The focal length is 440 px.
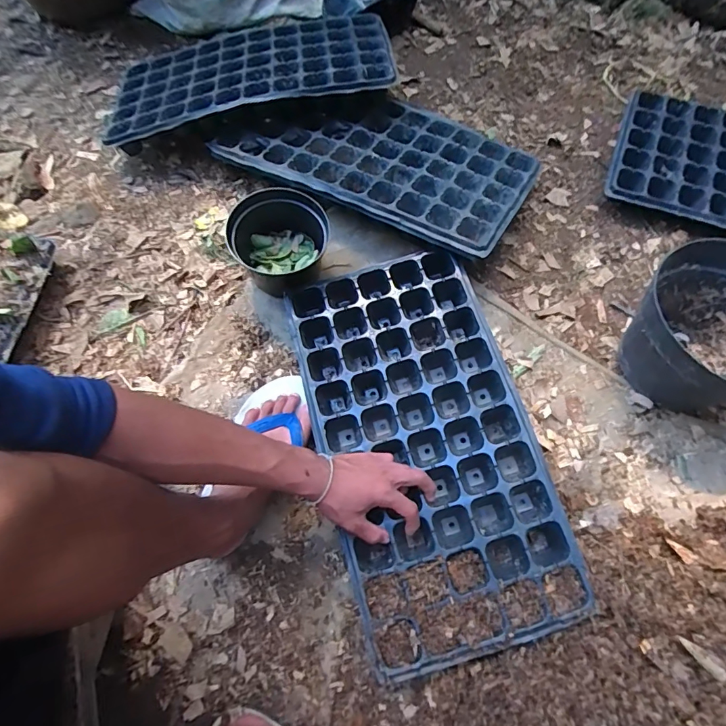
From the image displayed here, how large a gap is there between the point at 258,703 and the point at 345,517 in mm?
265

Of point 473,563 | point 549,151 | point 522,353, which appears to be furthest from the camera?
point 549,151

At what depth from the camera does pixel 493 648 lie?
50.7cm

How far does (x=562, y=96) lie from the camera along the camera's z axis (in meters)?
0.876

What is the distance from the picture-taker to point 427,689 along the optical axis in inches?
20.81

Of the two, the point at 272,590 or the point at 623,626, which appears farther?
the point at 272,590

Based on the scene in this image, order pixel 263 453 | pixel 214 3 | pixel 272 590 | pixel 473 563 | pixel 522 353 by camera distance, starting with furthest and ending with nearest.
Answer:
pixel 214 3 > pixel 522 353 > pixel 272 590 > pixel 473 563 > pixel 263 453

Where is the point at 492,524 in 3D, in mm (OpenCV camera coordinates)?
(173, 213, 576)

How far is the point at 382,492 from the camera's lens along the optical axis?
1.705 ft

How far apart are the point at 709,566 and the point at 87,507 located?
66.7cm

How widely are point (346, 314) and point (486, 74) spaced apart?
65.5 cm

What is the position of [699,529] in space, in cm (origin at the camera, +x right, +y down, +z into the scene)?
(44.5, 21.9, 55.8)

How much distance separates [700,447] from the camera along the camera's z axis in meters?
0.604

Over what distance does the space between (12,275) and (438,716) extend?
872 millimetres

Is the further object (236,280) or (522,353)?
(236,280)

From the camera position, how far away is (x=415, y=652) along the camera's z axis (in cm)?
51.2

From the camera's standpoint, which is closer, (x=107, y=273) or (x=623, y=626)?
(x=623, y=626)

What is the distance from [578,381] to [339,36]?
30.15 inches

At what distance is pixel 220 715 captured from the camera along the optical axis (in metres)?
0.549

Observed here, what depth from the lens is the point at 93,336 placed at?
0.753 meters

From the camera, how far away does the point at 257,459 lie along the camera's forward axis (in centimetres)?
45.9

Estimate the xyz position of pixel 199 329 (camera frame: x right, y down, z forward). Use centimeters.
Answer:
(-26.6, -5.6, 73.6)

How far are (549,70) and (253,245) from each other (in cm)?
72.9
